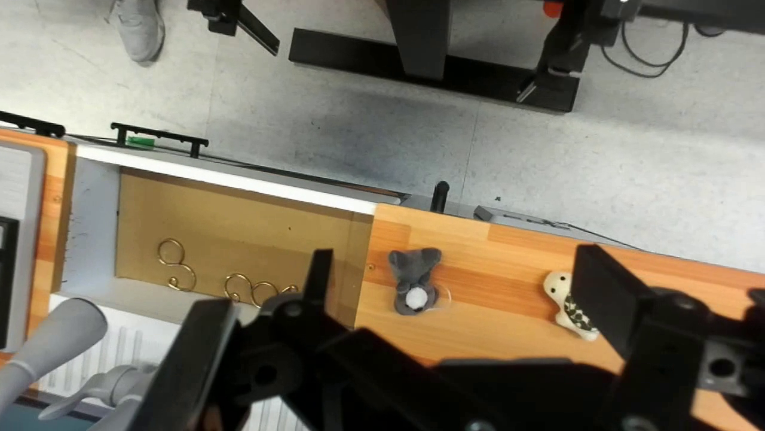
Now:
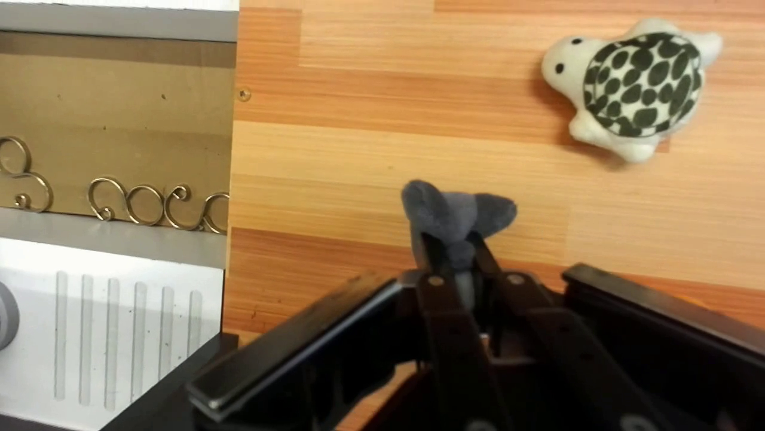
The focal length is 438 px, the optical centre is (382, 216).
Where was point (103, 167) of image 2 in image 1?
[237, 266]
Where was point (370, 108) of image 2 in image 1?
[445, 285]
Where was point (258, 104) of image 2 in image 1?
[378, 274]
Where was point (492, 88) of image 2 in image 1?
[515, 285]
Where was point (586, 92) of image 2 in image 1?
[565, 305]
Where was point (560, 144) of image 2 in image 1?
[550, 321]
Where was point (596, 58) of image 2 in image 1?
[571, 292]
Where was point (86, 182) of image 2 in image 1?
[223, 275]
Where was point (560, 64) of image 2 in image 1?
[553, 288]
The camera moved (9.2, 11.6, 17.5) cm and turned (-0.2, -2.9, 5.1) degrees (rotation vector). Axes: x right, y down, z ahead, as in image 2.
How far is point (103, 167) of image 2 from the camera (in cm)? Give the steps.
In image 1: (237, 266)
Lens distortion: small
Without the rotation = (237, 266) rotated by (0.2, 2.9, -5.1) degrees = (266, 275)
Shift in x = 266 - 103 = 163 px
Pixels from centre = 266 - 382 = -116 px
Depth = (focal length · move right - pixels from centre · move ahead) / shift = (438 · 9.2 - (-116) · 17.5) / 163 = (4029.6 - (-2030)) / 163 = 6059.6 / 163 = 37.2 cm
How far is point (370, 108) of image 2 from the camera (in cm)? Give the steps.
In image 1: (445, 285)
Lens distortion: small
Without the rotation = (445, 285) rotated by (0.2, 2.9, -5.1) degrees = (474, 277)
Shift in y = 277 - 108 = 169 px
Pixels from centre = 277 - 216 = 61 px
Depth = (focal length · move down - pixels from centre · move ahead) / shift = (438 · 11.6 - 61 · 17.5) / 169 = (5080.8 - 1067.5) / 169 = 4013.3 / 169 = 23.7 cm
